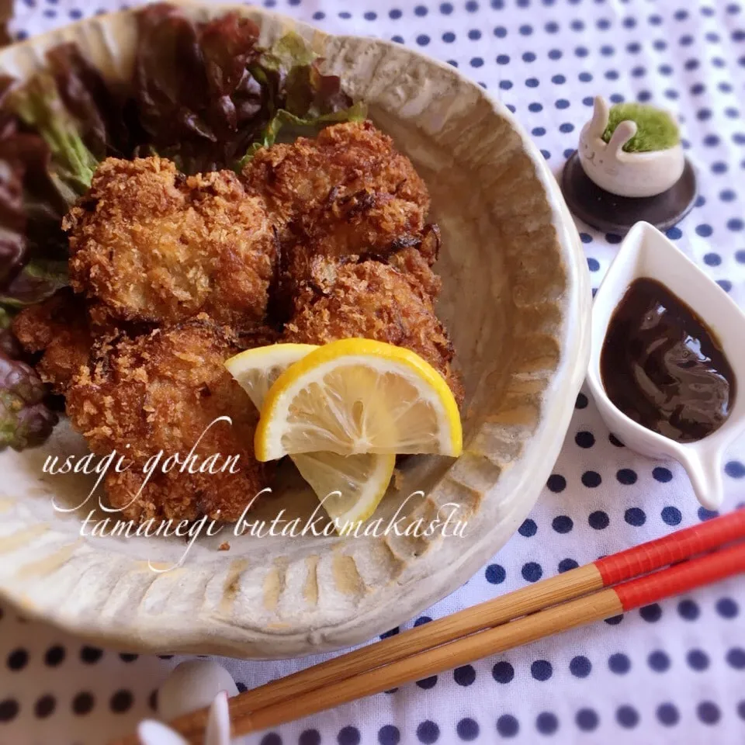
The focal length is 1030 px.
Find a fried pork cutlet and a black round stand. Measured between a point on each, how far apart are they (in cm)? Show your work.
Fried pork cutlet: pixel (170, 245), depth: about 32.1 cm
Black round stand: pixel (626, 207), depth: about 37.1 cm
Offset across the image: about 15.5 cm
Depth offset = 37.1 - 32.1 = 5.0 cm
Distance = sqrt(offset across the image^2 + depth offset^2) = sqrt(15.5^2 + 5.0^2) = 16.3 cm
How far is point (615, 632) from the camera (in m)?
0.306
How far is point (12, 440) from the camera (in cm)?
30.7
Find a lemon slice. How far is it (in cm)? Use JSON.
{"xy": [359, 404], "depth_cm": 29.1}
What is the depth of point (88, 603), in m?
0.272
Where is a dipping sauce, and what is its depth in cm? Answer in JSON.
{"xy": [665, 365], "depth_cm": 33.1}
